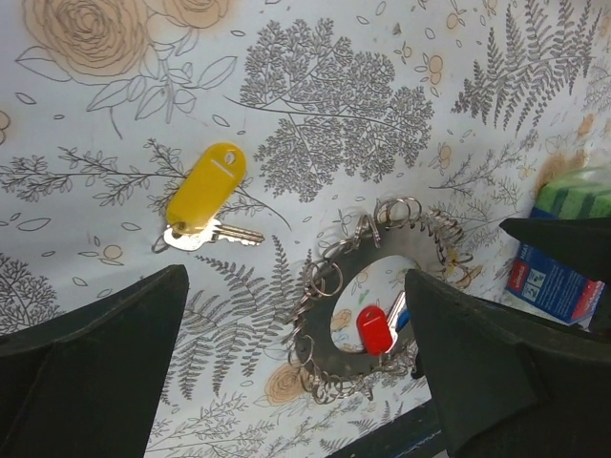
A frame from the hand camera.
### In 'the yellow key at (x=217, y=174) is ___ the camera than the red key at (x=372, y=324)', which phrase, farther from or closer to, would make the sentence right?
Closer to.

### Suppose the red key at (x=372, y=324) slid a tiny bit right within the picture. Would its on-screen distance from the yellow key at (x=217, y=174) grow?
Yes.

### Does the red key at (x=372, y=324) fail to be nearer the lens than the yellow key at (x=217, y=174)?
Yes.

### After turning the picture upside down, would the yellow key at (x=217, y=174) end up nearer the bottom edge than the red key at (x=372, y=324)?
Yes.

